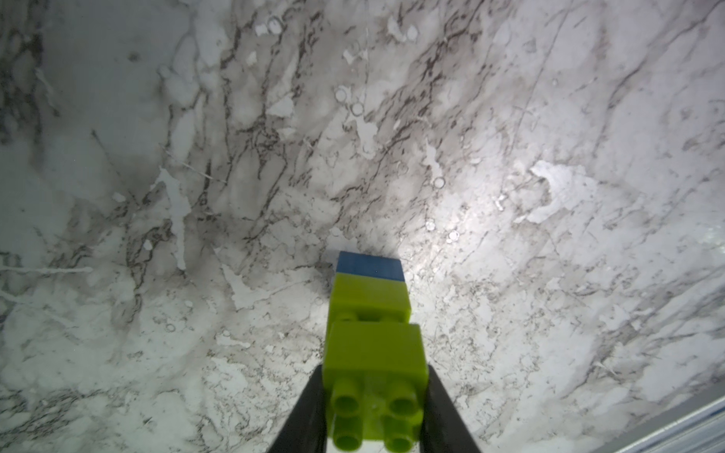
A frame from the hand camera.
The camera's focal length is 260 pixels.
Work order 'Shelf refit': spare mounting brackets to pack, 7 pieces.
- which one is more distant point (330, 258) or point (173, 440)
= point (173, 440)
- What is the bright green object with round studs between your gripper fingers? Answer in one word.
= Brick
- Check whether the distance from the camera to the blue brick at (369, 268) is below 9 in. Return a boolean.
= True
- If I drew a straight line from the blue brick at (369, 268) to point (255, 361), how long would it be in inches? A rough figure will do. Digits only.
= 4
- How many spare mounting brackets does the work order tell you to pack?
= The work order says to pack 7 spare mounting brackets.
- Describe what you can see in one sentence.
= My dark gripper fingers are at a stack of green toy bricks with a blue piece at its far end, over a marble-patterned surface with pale worn patches.
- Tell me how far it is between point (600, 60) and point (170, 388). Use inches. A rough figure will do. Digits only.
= 11
